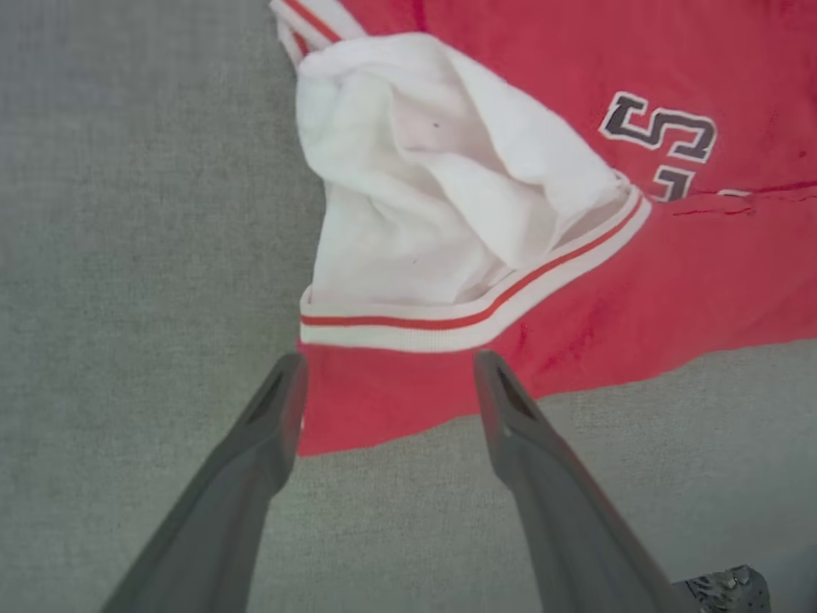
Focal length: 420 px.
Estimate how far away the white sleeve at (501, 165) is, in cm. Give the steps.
Physical size ≈ 10.3 cm
Edge pixels: (317, 175), (602, 161)
Size in the image = √((602 - 317)² + (175 - 161)²) = 285 px
Distance = focal length · physical size / size in the image = 420 · 10.3 / 285 = 15.2 cm
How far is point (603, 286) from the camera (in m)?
0.174
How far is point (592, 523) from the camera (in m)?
0.060
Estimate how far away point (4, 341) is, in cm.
14.5
